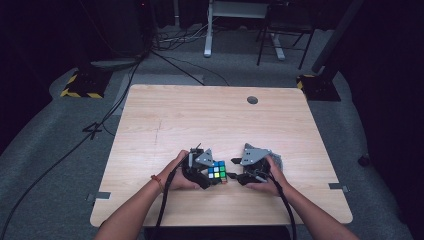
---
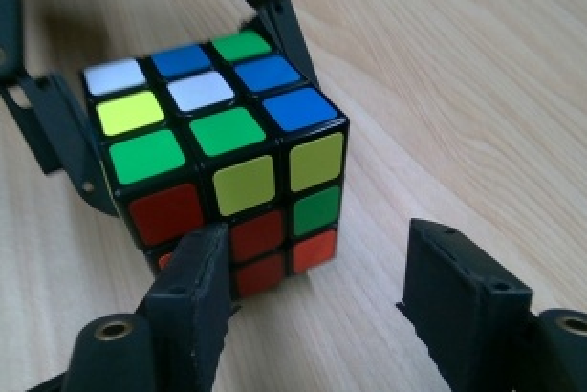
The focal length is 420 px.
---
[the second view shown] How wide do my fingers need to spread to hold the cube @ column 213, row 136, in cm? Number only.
4.8
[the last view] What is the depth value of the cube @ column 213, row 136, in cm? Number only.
8.2
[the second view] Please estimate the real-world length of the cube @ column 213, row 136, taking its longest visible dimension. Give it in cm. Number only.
7.3
